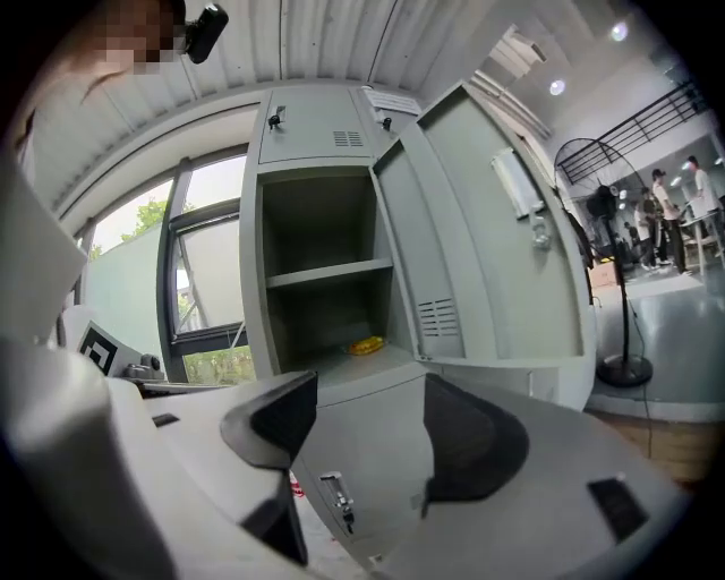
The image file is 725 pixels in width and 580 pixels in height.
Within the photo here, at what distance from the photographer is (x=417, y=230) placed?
28.1 centimetres

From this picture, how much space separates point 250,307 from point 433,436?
284mm

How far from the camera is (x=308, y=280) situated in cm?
33.0

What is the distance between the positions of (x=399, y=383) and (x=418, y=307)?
13.9 cm

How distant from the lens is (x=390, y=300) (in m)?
0.425

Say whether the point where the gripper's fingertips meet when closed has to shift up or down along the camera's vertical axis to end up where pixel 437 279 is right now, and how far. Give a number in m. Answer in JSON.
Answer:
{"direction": "up", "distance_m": 0.072}

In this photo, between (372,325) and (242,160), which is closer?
(372,325)

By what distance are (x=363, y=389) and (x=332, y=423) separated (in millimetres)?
79

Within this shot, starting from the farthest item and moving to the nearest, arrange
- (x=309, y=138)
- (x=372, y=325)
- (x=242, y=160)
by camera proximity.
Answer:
(x=242, y=160), (x=372, y=325), (x=309, y=138)

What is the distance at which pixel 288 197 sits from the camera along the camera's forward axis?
375mm

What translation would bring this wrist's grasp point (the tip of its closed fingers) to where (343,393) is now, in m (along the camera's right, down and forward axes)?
(-0.031, 0.115, 0.147)

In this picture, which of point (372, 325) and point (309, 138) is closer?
point (309, 138)

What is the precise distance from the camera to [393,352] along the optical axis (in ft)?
1.276

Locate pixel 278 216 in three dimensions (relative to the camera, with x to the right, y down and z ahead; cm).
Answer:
(-26.7, -22.2, 45.7)

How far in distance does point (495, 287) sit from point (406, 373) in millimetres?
202

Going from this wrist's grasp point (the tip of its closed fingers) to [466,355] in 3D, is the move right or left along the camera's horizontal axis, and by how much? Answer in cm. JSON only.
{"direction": "right", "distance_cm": 14.7}

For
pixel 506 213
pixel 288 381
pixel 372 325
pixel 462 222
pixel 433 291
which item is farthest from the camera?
pixel 372 325

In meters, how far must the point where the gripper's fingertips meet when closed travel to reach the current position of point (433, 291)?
0.207

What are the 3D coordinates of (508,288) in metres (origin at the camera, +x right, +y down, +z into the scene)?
(0.173, -0.003, 0.175)

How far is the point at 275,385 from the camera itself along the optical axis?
0.065m

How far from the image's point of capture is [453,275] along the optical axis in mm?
226

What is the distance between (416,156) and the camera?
0.802 ft

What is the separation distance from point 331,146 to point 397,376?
50.7 cm

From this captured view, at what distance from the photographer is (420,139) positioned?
23.1cm

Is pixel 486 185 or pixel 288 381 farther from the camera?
pixel 486 185

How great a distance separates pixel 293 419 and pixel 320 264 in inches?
25.88

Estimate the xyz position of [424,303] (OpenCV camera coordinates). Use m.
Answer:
(0.100, 0.021, 0.289)
